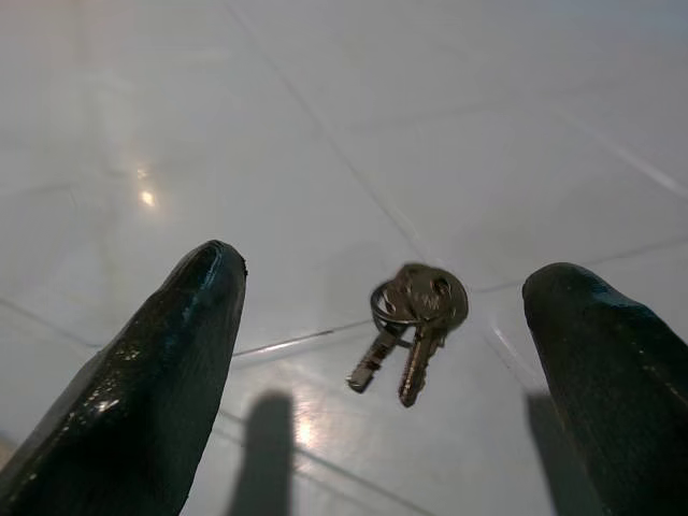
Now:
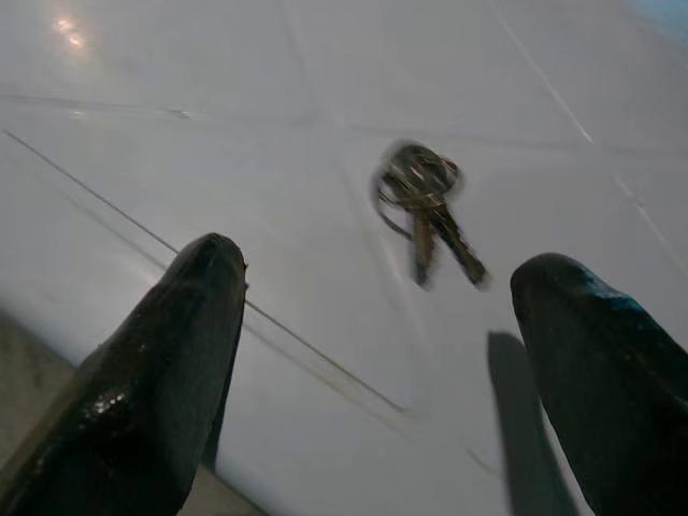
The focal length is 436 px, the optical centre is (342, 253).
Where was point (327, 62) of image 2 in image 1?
[424, 224]
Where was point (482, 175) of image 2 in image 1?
hidden
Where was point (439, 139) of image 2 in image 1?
hidden
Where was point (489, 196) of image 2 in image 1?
hidden
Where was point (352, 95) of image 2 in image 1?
[458, 250]
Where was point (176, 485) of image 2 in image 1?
on the gripper
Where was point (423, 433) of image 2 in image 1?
out of view
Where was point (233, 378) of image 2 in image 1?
out of view
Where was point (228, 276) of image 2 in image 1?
on the gripper
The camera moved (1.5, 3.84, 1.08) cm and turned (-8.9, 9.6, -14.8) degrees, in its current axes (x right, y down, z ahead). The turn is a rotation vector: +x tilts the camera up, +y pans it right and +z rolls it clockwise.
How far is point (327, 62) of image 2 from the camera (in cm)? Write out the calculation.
Same point in image 1: (424, 224)
Lens distortion: small
With the camera's turn undone = (424, 224) rotated by (8.9, -9.6, 14.8) degrees = (365, 169)
Parallax in y = 169 - 62 = 107 px
Pixels from centre = 169 - 253 = -84 px
Depth = (focal length * move down - pixels from centre * move ahead) / parallax = (436 * 3.84 - (-84) * 1.08) / 107 = (1674.24 - (-90.72)) / 107 = 1764.96 / 107 = 16.5 cm
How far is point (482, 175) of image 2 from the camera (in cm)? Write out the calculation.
Same point in image 1: hidden, so can't triangulate
Depth by eye ≈ 15.1 cm
